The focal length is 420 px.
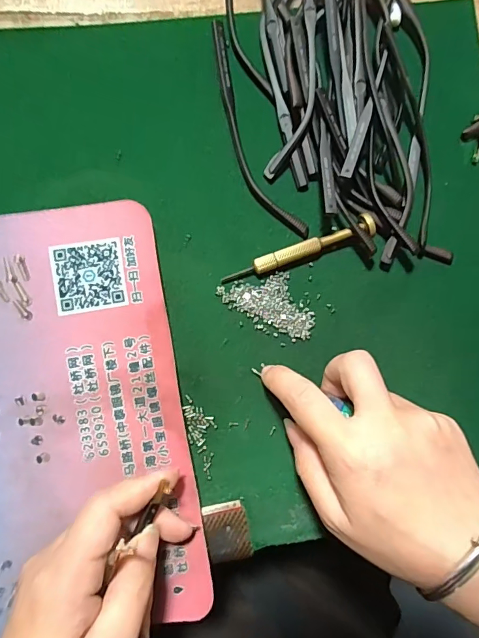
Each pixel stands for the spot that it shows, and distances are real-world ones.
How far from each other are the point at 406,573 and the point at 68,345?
8.02 inches

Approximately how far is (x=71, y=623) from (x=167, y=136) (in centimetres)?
24.6

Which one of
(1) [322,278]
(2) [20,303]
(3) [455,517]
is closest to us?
(3) [455,517]

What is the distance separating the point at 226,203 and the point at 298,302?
0.073 meters

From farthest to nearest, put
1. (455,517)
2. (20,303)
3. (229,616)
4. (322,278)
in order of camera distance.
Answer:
(229,616)
(322,278)
(20,303)
(455,517)

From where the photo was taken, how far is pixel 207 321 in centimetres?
25.0

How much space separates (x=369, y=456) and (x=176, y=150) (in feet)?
0.651

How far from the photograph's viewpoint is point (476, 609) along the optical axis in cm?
17.9

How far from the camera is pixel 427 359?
0.267 meters

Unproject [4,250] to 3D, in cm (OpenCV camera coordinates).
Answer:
(-12.9, -3.8, 23.3)

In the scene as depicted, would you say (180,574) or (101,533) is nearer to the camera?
(101,533)

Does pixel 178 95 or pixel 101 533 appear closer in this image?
pixel 101 533

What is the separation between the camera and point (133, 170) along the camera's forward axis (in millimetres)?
248

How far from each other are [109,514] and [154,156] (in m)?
0.194

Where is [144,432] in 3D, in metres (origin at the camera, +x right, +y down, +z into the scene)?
(-0.054, 0.065, 0.240)

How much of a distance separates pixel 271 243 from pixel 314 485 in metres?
0.138

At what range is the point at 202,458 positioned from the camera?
0.807 feet

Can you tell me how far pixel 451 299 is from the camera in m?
0.271

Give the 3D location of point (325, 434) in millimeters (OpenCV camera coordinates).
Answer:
(41, 55, 201)

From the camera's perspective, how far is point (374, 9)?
256mm

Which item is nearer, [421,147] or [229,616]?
[421,147]

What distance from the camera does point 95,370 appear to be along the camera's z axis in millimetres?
238

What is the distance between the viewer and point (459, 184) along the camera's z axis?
0.888 feet
